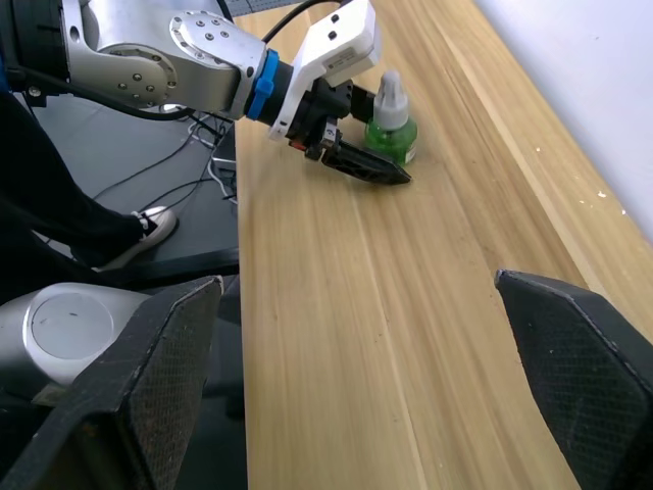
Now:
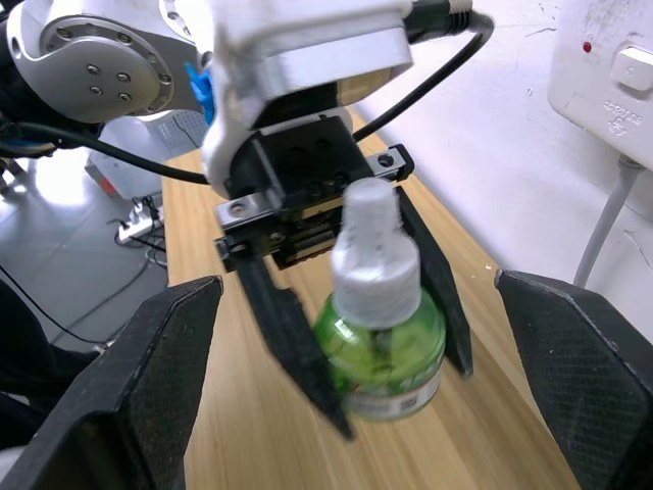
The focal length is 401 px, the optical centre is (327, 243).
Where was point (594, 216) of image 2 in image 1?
out of view
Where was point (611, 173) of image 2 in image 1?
out of view
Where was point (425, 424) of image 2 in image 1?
[503, 344]
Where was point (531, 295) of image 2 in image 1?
on the gripper
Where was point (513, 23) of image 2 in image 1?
out of view
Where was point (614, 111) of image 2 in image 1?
out of view
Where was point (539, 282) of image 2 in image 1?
on the gripper
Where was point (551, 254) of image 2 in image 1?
out of view
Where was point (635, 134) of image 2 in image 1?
out of view
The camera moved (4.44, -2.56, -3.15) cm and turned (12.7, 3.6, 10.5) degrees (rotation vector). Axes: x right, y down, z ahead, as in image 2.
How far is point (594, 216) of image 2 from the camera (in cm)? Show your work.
Same point in image 1: out of view, so can't triangulate
Depth by eye ≈ 22.3 cm
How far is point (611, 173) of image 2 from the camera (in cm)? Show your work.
Same point in image 1: out of view, so can't triangulate
Depth by eye ≈ 19.8 cm
